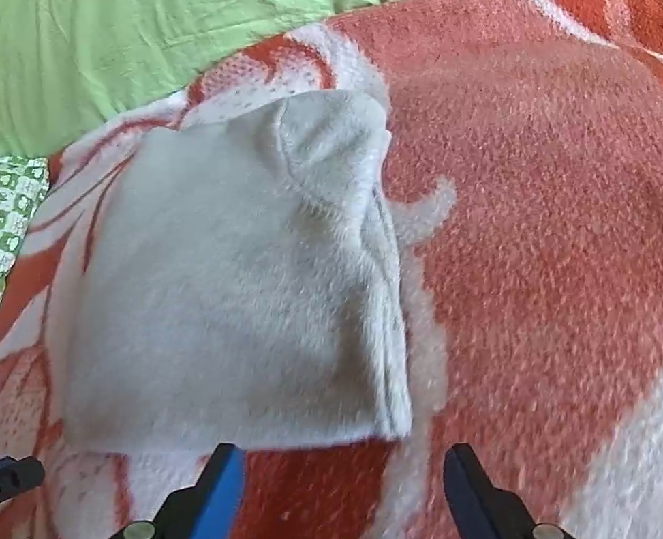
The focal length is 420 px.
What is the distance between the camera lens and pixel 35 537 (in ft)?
0.699

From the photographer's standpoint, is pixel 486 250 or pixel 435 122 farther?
pixel 435 122

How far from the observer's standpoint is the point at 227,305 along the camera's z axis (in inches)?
8.19

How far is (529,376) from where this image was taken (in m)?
0.166

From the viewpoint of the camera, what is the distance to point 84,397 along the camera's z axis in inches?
8.98

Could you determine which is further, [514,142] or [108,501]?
[514,142]

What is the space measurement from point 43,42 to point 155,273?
49.3 centimetres

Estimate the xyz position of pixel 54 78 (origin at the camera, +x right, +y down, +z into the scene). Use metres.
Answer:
(-0.406, -0.305, 0.479)

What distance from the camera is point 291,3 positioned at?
41.0cm

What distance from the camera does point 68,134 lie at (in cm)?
57.6

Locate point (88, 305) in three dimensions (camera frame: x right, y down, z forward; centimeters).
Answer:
(-16.7, 1.8, 25.5)

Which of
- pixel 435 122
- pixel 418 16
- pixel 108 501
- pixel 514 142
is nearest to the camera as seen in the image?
pixel 108 501

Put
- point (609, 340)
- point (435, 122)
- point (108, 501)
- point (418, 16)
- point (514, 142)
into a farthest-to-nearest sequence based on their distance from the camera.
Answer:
point (418, 16)
point (435, 122)
point (514, 142)
point (108, 501)
point (609, 340)

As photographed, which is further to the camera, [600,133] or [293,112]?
[293,112]

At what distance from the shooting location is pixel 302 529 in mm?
163

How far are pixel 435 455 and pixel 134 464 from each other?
19.4 centimetres

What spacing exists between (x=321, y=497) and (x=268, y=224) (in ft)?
0.488

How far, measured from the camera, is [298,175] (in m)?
0.269

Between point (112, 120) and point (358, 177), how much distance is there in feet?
1.638

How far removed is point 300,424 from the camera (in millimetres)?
168

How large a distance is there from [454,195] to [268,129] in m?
0.153

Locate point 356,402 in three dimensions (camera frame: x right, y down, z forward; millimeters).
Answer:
(10, 52, 158)
